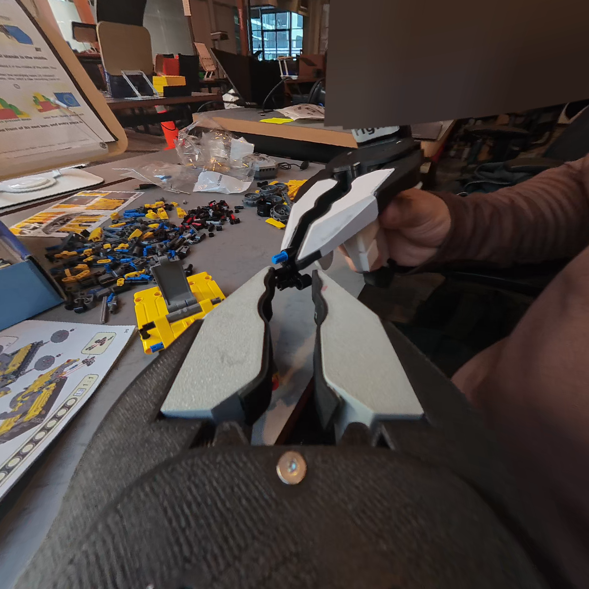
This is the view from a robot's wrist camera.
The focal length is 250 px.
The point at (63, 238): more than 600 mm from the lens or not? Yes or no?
No
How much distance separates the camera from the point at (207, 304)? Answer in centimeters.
18.6 cm
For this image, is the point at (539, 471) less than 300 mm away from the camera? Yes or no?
Yes
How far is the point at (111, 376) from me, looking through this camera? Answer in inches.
7.9 in
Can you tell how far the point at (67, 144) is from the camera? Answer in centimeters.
44.8 cm
